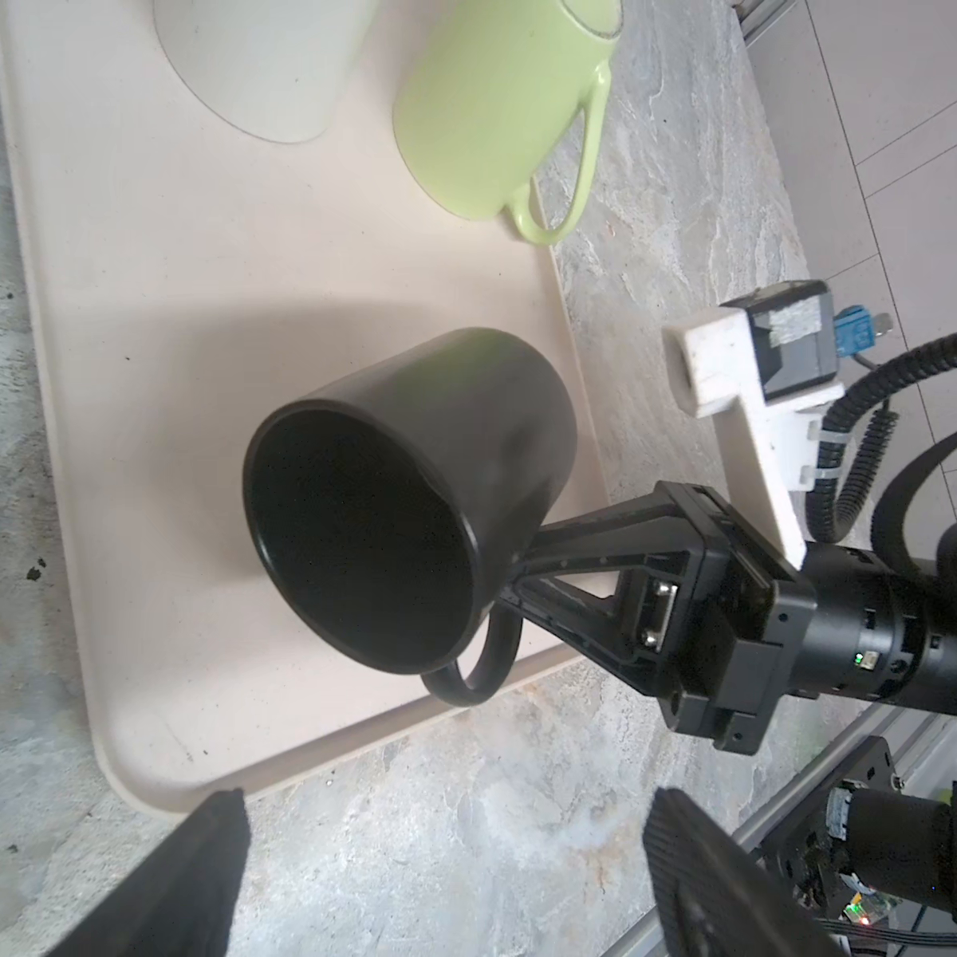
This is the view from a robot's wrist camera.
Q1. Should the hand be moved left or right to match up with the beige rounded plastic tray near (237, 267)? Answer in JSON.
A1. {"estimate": "left"}

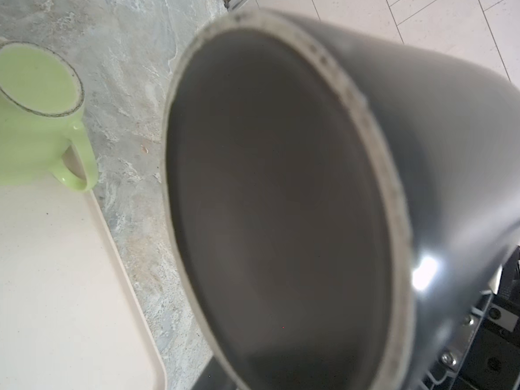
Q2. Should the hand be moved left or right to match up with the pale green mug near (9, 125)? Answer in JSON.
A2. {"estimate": "left"}

